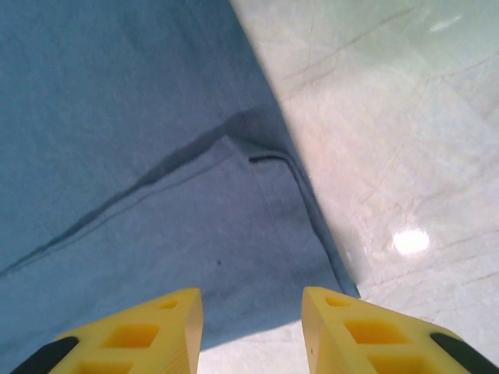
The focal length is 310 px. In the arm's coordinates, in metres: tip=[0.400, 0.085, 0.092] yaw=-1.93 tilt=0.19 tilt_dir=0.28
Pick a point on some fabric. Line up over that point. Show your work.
Fabric: at (125, 97)
Spot straight below the gripper: (266, 208)
Gap right in the picture ≈ -0.072 m
Gap up in the picture ≈ 0.061 m
Picture right, in the arm's axes = (cos(yaw), sin(yaw)) = (cos(-1.93), sin(-1.93)) = (-0.352, -0.936)
Picture up, in the arm's axes = (-sin(yaw), cos(yaw)) = (0.936, -0.352)
Move = gap right · picture right + gap up · picture up = -0.072 · (-0.352, -0.936) + 0.061 · (0.936, -0.352) = (0.082, 0.046) m
Target = tip + move = (0.400, 0.085) + (0.082, 0.046) = (0.482, 0.131) m
Distance to move = √(0.082² + 0.046²) = 0.094 m
Lined up to begin with (within 0.02 m)? 0.094 ≥ 0.02, so no
